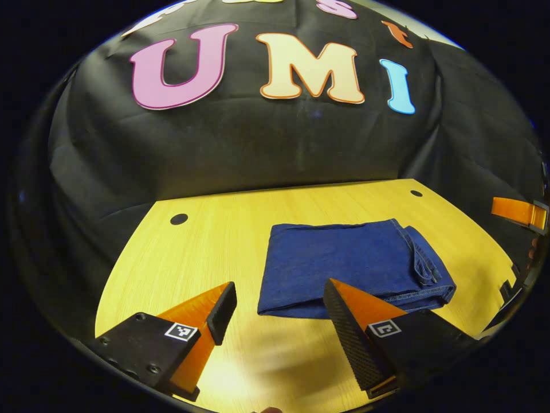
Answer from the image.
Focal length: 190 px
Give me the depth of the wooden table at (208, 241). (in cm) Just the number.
39.4

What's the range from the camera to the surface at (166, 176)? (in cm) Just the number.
49.9

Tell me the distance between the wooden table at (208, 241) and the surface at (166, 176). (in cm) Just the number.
29.3

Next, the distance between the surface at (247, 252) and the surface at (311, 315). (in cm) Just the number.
19.3

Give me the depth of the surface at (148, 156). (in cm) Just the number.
44.0

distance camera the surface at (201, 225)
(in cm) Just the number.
45.2

